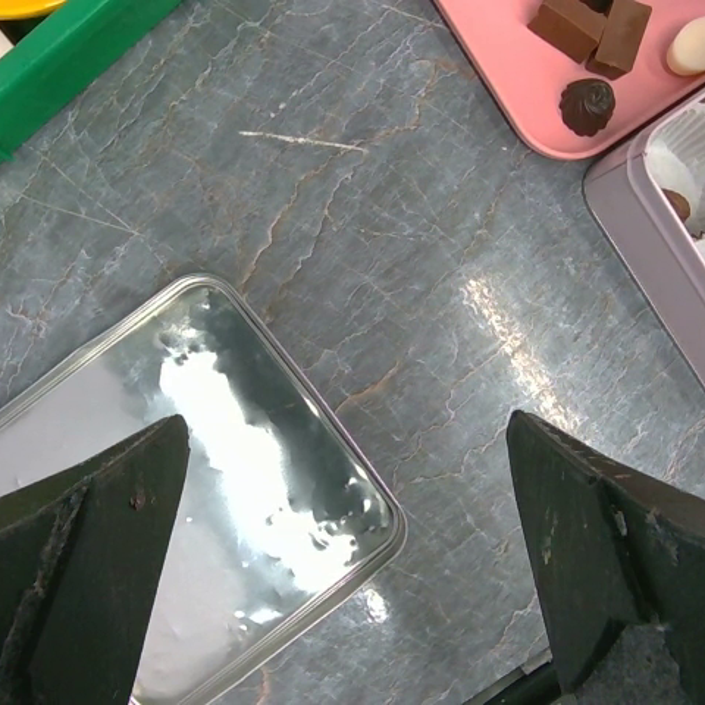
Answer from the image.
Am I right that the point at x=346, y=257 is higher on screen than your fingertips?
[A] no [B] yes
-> [B] yes
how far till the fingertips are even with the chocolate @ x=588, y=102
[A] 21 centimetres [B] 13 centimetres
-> [A] 21 centimetres
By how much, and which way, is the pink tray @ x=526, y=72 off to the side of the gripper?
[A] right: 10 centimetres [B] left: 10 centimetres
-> [A] right: 10 centimetres
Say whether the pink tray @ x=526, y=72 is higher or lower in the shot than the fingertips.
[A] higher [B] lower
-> [A] higher
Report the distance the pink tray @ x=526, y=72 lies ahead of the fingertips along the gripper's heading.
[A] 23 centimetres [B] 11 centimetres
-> [A] 23 centimetres
